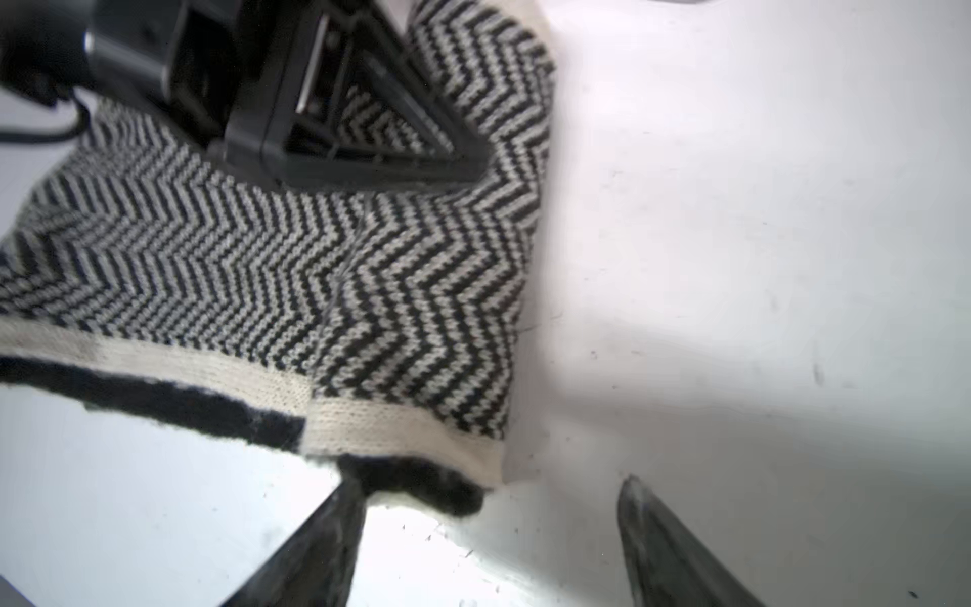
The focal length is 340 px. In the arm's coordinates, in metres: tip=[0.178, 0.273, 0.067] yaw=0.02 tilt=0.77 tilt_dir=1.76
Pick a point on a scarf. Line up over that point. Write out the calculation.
Scarf: pixel (315, 273)
Where the gripper would land: (508, 464)
Offset right in the picture ~ -0.095 m
Offset up in the picture ~ 0.082 m
Picture right, in the arm's axes = (cos(yaw), sin(yaw)) = (cos(0.02), sin(0.02)) = (1.000, 0.020)
Picture up, in the arm's axes = (-sin(yaw), cos(yaw)) = (-0.020, 1.000)
Move = offset right * picture right + offset up * picture up = -0.095 * (1.000, 0.020) + 0.082 * (-0.020, 1.000) = (-0.097, 0.080) m
Target = tip + move = (0.178, 0.273) + (-0.097, 0.080) = (0.081, 0.353) m
Distance to move = sqrt((-0.097)**2 + 0.080**2) = 0.126 m
Already lined up (within 0.02 m)? 0.126 >= 0.02, so no
